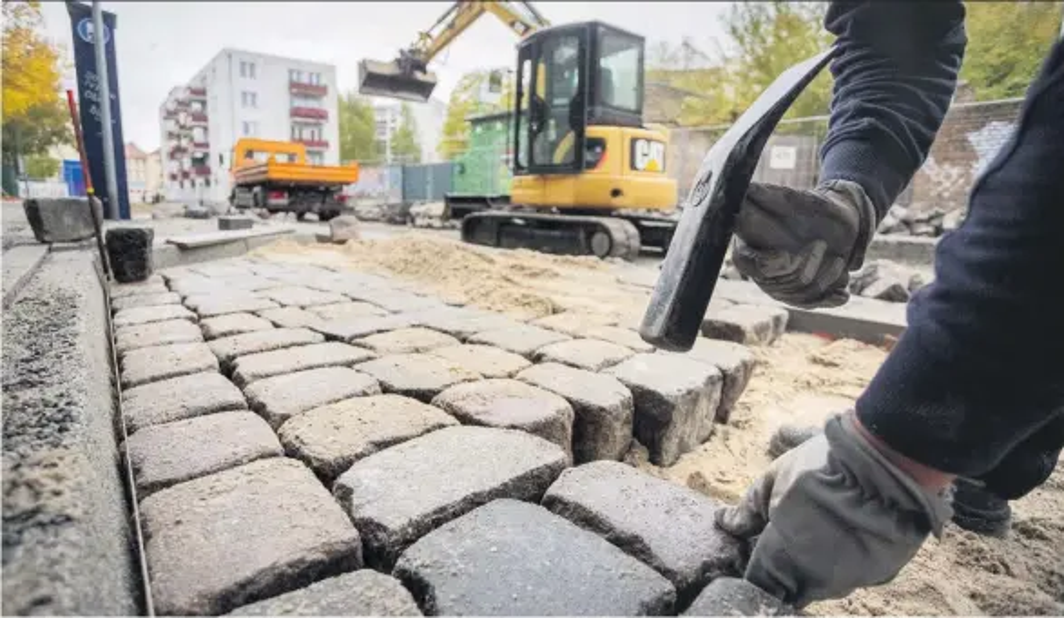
**I'd like the distance from the camera to the work glove at (832, 519).**
41.8 centimetres

**I'd like the distance from the camera to the hammer.**
50.3 centimetres

**I'd like the distance from the camera to the single paving stone at (528, 569).**
44.1 centimetres

**Wider than 6 centimetres? I mean the work glove at (832, 519).**
yep

